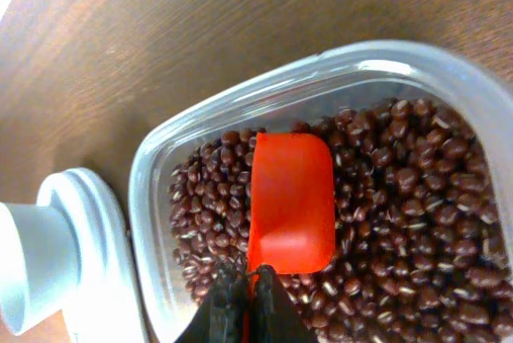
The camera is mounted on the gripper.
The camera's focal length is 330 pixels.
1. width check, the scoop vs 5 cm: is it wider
no
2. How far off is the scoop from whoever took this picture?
10.6 cm
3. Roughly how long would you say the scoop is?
4.8 cm
